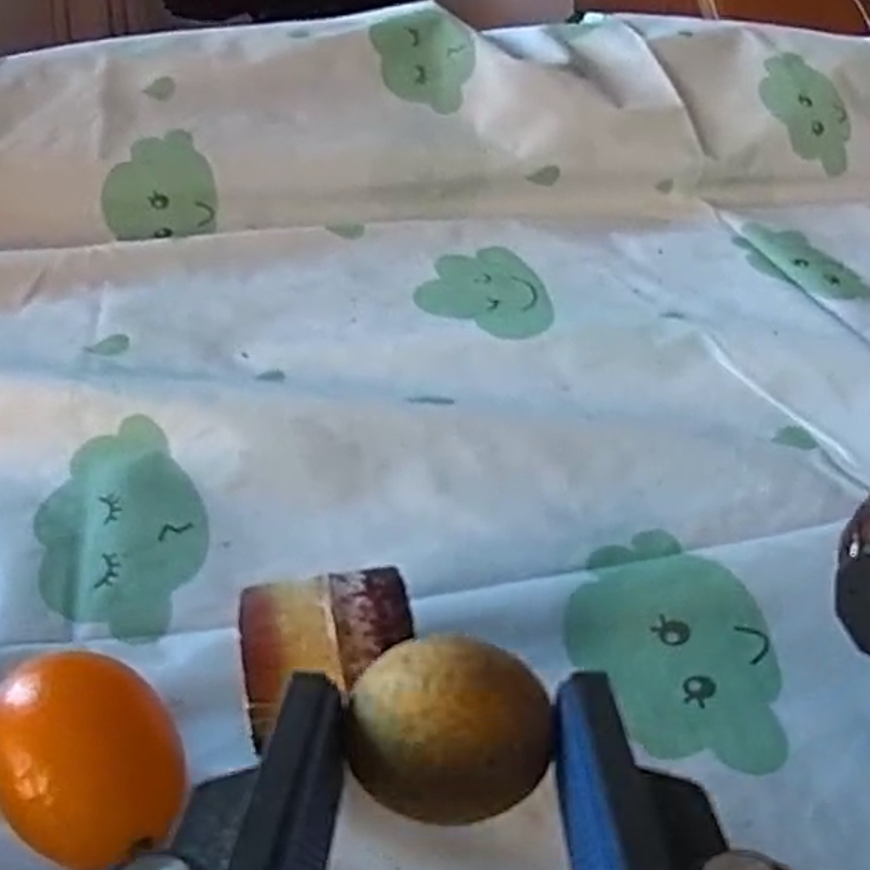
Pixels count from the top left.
(1) Give me the depth of the small orange fruit seen at (x=77, y=740). Report lengths in mm. Number only.
Solution: 136
(2) Give me the depth of the brownish fruit seen at (x=451, y=719). Report lengths in mm. Number only.
Solution: 109
(3) In this image, is the brownish fruit seen at (x=451, y=719) narrower than 10 millimetres? True or false?
Solution: false
